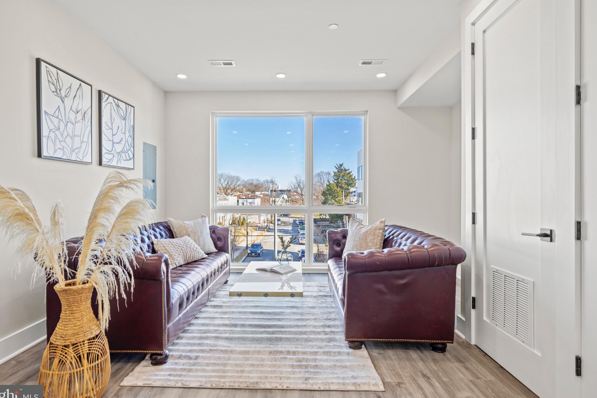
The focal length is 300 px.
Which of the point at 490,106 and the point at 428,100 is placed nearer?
the point at 490,106

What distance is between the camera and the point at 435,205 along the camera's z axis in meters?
4.62

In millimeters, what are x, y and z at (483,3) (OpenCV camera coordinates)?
(1336, -1416, 2198)

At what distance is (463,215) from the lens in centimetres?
257

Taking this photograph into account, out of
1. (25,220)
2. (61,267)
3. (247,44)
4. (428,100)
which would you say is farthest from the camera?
(428,100)

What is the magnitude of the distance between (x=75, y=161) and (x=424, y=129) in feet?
14.5

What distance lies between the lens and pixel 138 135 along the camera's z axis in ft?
12.5

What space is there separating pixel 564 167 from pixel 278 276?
216 cm

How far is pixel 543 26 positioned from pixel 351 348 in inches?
92.8

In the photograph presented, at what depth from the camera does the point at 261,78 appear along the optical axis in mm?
4075

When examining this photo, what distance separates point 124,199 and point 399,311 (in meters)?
2.99

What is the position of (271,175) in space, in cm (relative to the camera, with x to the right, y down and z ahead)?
(-43, -37, 473)

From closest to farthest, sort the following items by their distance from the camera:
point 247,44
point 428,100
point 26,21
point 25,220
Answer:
1. point 25,220
2. point 26,21
3. point 247,44
4. point 428,100

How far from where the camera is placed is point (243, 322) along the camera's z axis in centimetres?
270

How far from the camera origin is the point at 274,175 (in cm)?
473

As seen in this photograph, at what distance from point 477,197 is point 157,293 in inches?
94.7

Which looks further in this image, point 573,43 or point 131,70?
point 131,70

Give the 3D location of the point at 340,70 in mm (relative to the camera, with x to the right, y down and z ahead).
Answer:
(531, -1636, 3817)

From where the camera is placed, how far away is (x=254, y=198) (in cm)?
474

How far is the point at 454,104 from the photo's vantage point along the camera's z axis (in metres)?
4.44

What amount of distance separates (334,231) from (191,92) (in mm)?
3050

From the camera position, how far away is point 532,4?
5.83 feet

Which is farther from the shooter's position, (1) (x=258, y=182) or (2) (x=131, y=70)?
(1) (x=258, y=182)
